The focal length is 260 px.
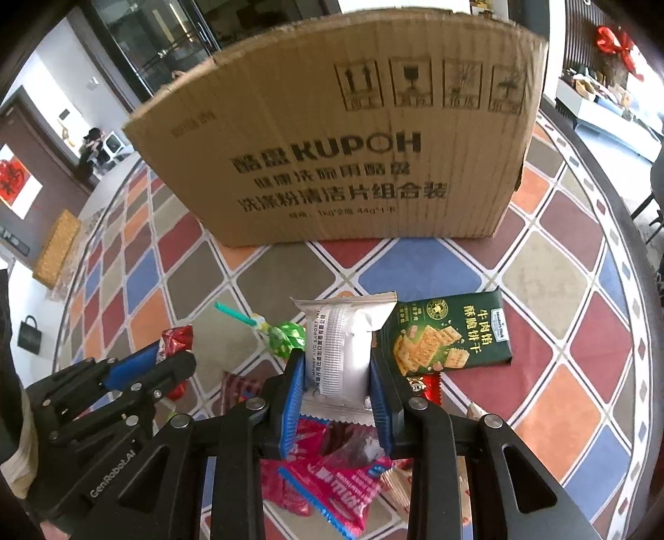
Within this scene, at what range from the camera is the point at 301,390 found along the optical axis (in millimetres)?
101

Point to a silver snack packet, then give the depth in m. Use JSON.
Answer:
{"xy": [338, 345], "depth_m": 0.103}

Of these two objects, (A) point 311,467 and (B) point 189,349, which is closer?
(A) point 311,467

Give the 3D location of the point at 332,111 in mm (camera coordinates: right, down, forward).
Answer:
(-2, -77, 95)

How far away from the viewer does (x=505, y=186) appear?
0.115m

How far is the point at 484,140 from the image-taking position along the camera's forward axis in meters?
0.092

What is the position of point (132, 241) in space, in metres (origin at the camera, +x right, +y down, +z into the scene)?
(-0.320, -0.070, 0.304)

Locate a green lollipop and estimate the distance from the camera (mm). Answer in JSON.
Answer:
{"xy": [284, 339], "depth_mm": 152}

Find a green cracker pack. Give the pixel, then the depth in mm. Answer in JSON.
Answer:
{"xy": [448, 337], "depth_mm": 139}

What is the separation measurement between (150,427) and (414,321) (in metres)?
0.155

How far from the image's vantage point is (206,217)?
0.584 feet

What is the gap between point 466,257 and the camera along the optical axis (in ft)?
0.551

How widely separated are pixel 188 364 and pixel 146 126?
146 millimetres

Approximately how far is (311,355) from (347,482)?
68 mm

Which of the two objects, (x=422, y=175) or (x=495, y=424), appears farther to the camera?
(x=422, y=175)

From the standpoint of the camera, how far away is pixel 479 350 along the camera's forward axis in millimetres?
130

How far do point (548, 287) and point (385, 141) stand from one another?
0.506ft

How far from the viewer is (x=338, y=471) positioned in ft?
0.335

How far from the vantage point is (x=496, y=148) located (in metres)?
0.095
